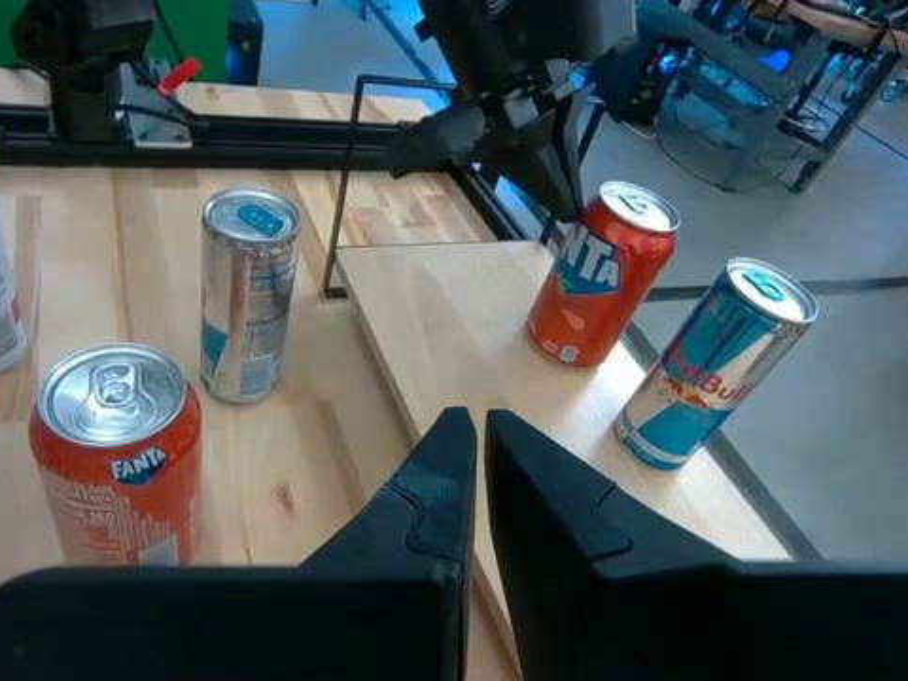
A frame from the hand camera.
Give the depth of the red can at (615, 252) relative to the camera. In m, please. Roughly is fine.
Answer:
0.38 m
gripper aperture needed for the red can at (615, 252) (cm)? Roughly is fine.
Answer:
6 cm
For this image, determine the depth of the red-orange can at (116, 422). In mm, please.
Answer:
238 mm
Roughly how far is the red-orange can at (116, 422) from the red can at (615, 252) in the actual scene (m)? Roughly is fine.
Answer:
0.29 m
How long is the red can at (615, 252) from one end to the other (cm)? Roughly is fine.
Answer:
13 cm
